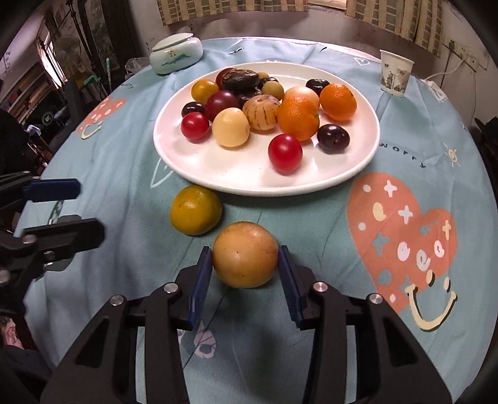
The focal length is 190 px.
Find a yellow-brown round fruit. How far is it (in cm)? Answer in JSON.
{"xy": [244, 249], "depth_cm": 11.0}
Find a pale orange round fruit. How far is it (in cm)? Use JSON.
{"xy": [338, 101], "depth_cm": 17.0}
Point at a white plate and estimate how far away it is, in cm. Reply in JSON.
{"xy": [244, 170], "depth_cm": 17.2}
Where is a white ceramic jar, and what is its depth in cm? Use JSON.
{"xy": [179, 51], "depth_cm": 30.9}
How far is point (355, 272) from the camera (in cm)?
12.3
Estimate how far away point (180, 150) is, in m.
0.19
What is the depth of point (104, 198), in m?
0.19
